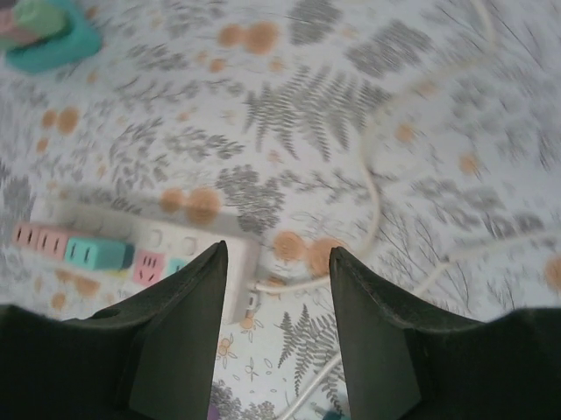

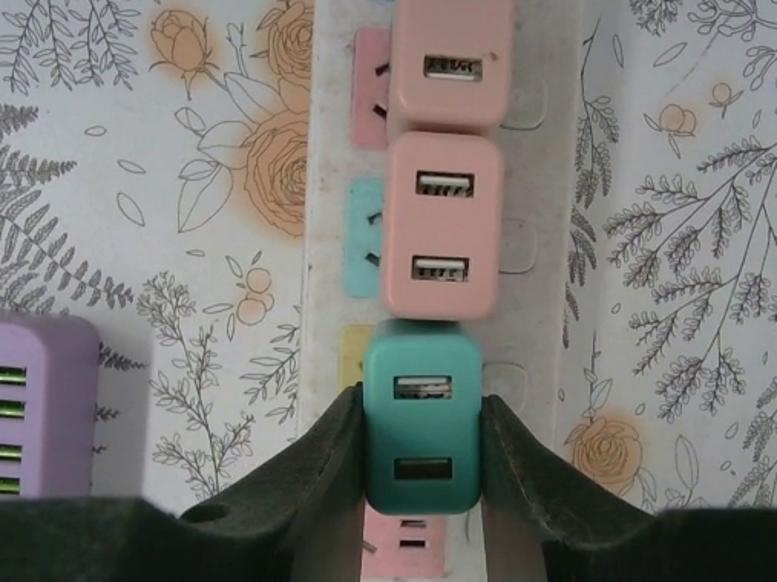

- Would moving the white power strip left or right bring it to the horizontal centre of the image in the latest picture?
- Left
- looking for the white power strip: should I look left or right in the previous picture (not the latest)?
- Left
